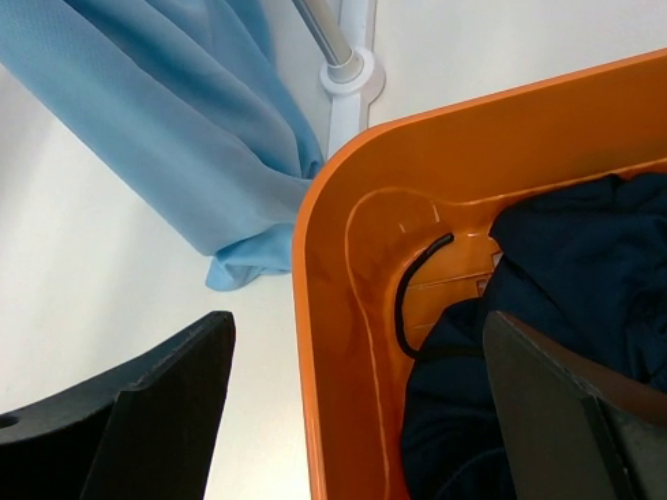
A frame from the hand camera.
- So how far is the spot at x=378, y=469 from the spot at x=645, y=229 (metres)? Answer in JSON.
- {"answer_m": 0.213}
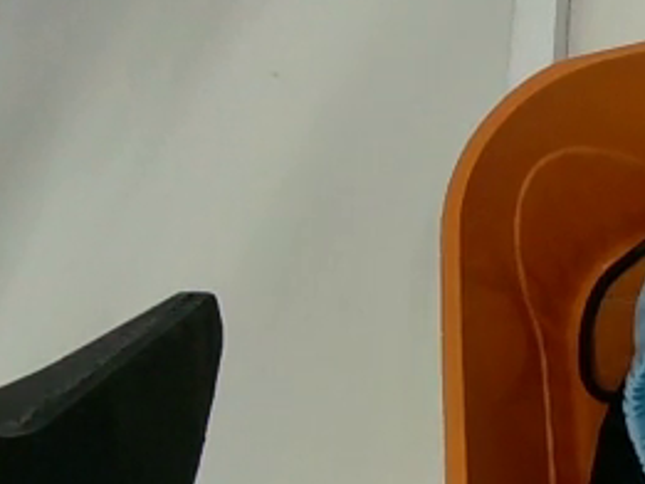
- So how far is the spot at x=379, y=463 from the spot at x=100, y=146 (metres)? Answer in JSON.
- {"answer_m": 0.332}
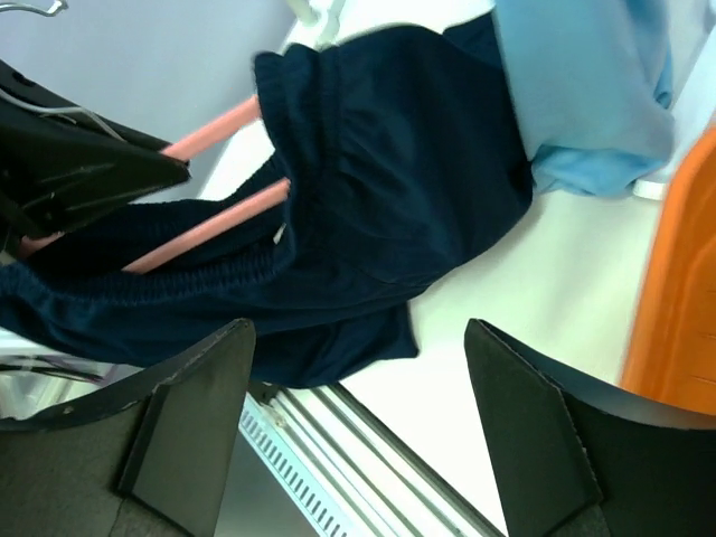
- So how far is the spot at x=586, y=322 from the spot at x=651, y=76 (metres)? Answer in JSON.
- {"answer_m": 0.196}
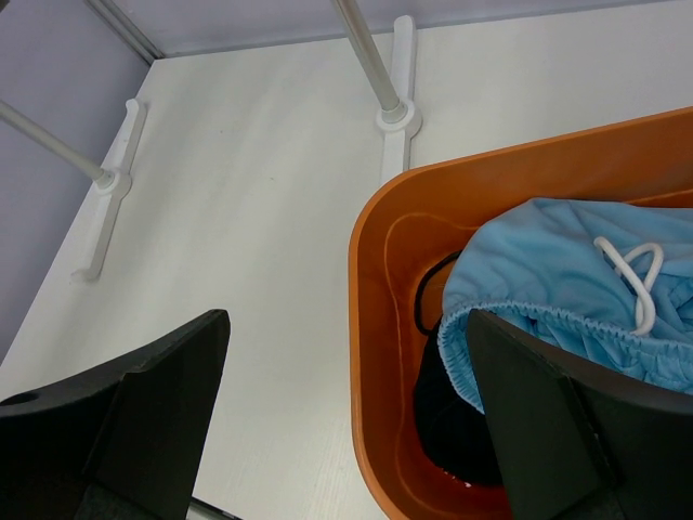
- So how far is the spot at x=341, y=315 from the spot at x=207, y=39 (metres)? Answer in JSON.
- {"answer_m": 0.651}
